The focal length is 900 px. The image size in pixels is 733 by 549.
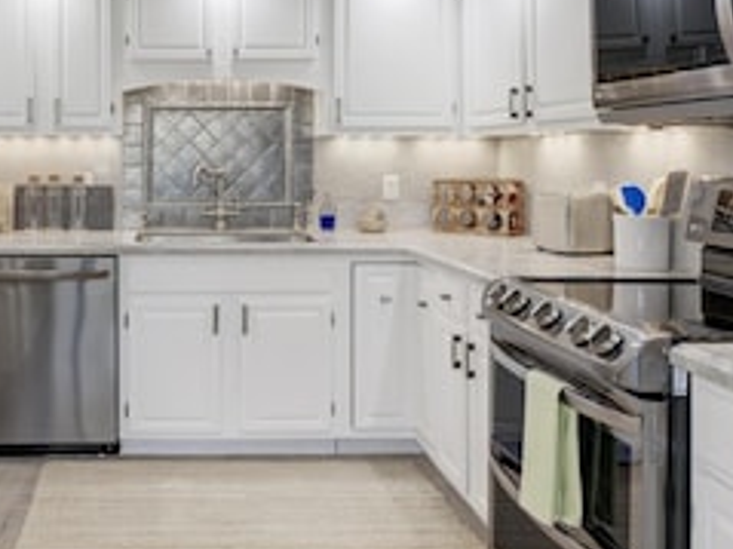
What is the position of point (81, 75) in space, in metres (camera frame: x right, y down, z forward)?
(-1.36, -0.94, 4.01)

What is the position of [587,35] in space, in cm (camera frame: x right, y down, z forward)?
(72, -82, 315)

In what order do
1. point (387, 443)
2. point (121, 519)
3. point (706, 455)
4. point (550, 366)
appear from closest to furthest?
point (706, 455) < point (550, 366) < point (121, 519) < point (387, 443)

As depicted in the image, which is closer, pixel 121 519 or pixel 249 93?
pixel 121 519

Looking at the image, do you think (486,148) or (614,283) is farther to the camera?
(486,148)

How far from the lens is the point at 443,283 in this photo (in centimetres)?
370

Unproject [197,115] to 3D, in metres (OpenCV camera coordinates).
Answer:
(-0.87, -0.81, 4.42)

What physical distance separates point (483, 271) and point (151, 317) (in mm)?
1545

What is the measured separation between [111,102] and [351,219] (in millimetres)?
1369

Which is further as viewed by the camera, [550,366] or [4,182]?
[4,182]

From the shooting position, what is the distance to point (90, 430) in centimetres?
394

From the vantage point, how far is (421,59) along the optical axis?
4.34 metres

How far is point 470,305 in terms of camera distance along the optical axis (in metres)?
3.37

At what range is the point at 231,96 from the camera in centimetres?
443

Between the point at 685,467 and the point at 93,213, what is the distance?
3101 mm

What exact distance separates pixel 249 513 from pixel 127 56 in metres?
2.12

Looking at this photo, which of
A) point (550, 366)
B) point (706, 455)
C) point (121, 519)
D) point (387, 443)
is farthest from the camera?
point (387, 443)

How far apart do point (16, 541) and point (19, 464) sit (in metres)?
0.79

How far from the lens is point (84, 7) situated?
13.1ft

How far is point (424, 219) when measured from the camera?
4.76m

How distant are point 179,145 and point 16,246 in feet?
3.45

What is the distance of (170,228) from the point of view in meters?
4.45

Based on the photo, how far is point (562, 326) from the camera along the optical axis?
2426 millimetres
